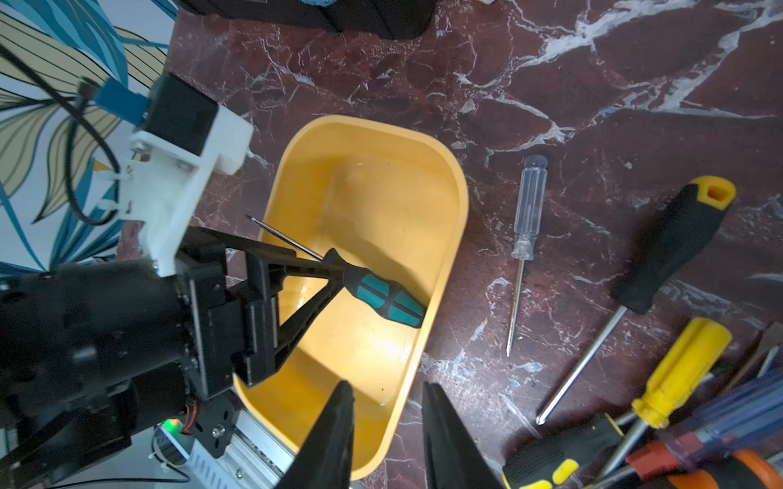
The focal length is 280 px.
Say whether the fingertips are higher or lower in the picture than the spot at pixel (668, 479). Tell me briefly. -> The fingertips are higher in the picture.
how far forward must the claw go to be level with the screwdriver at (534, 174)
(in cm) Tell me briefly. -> Roughly 14.5 cm ahead of the tips.
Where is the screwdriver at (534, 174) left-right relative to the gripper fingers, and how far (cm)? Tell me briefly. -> 11.1 cm right, roughly.
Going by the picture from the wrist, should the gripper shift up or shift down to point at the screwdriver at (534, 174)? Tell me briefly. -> Direction: up.
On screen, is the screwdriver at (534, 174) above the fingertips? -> Yes.
